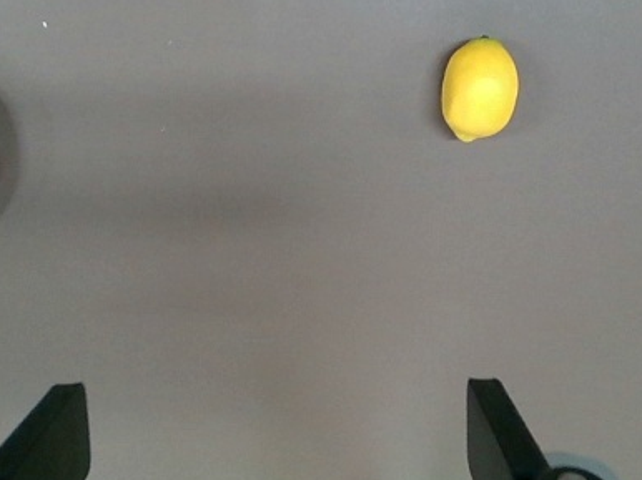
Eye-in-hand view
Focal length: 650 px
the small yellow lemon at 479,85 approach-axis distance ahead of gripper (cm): 37.6
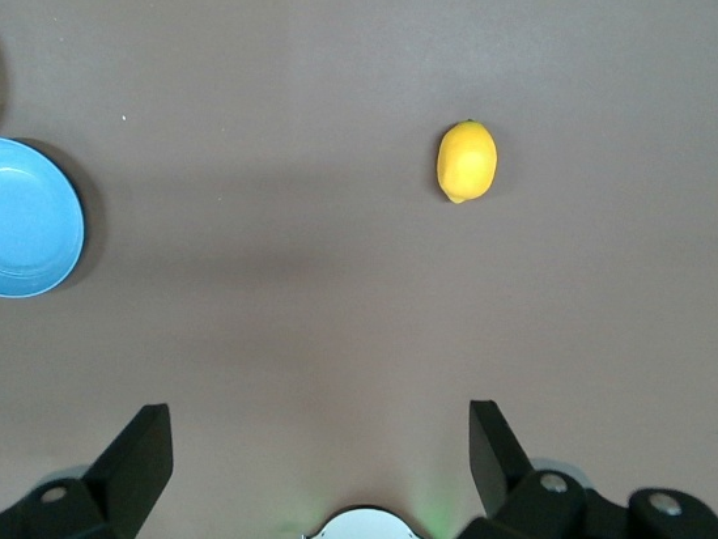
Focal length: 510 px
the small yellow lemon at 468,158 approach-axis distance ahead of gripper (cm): 37.9
